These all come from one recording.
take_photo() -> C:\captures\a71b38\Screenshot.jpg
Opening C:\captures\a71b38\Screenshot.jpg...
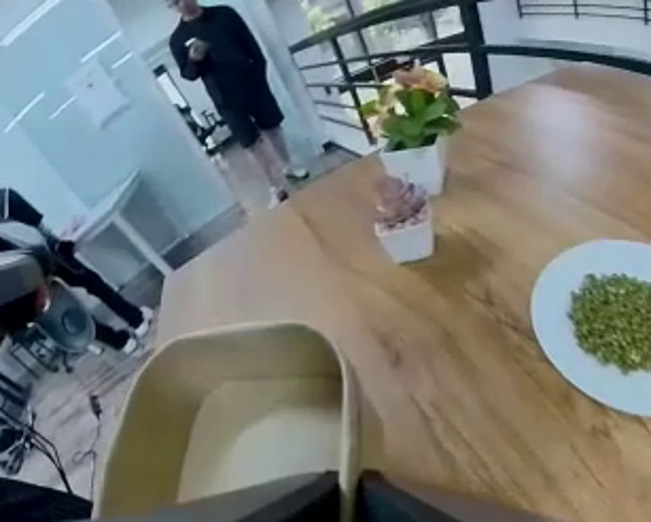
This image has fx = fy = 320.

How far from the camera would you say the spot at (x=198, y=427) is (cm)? Roughly 14.8 cm.
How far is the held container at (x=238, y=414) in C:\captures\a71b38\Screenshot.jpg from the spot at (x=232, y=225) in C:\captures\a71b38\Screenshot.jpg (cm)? Roughly 269.9 cm.
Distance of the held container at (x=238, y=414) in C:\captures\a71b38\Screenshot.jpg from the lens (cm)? Roughly 14.6 cm.
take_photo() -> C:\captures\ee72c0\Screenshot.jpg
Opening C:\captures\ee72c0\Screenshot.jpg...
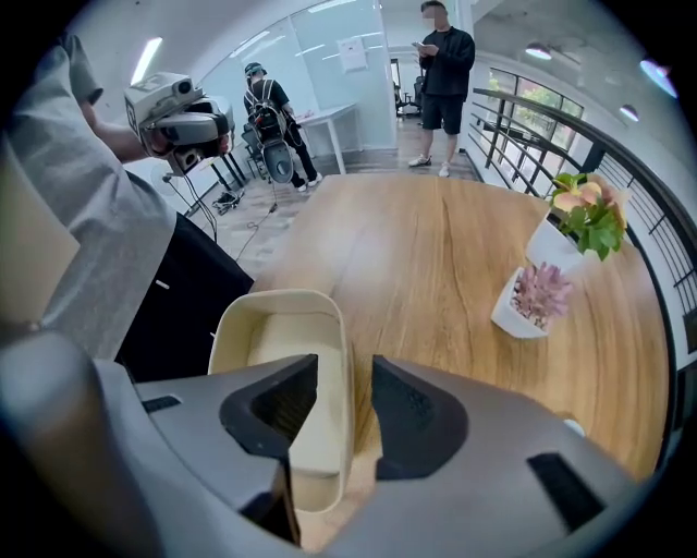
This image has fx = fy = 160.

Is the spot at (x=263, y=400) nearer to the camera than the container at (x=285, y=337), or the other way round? The spot at (x=263, y=400).
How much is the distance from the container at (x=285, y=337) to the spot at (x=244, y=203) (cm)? Roughly 283.2 cm.
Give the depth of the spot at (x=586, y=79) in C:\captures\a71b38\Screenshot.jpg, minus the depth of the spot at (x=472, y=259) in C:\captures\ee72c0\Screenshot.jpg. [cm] 29.9 cm.
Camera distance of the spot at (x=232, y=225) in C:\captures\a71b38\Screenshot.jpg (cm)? Roughly 271.3 cm.
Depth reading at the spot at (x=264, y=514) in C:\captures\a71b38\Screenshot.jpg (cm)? Roughly 6.7 cm.
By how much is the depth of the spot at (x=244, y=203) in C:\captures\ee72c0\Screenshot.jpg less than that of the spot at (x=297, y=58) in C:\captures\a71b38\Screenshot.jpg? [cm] 69.0 cm.
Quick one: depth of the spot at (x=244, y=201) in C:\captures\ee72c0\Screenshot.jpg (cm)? Roughly 223.9 cm.
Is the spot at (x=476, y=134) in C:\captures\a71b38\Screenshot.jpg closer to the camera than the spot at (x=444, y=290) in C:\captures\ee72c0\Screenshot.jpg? No.
